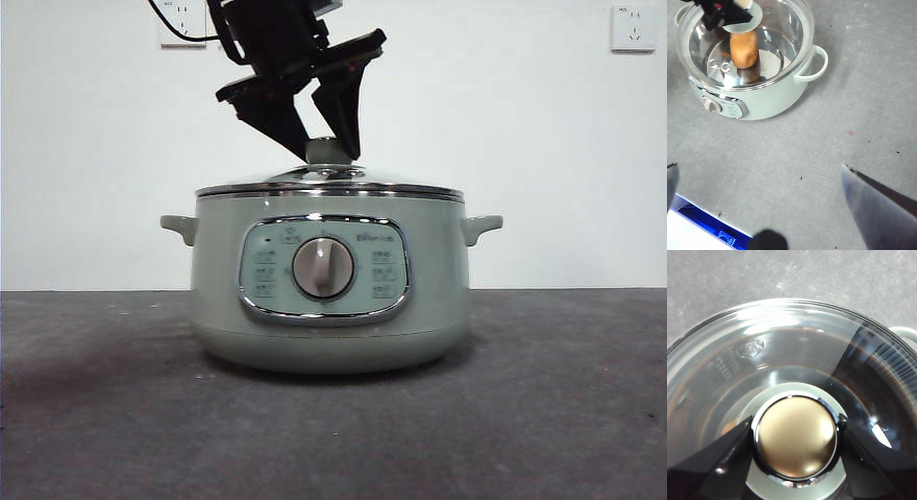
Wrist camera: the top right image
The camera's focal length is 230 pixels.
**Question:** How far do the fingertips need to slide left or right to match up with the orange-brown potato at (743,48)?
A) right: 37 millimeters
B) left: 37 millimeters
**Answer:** B

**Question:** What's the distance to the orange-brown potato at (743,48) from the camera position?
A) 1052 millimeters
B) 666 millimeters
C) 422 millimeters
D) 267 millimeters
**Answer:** C

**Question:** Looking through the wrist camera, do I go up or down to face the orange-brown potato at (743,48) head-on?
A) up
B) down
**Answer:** A

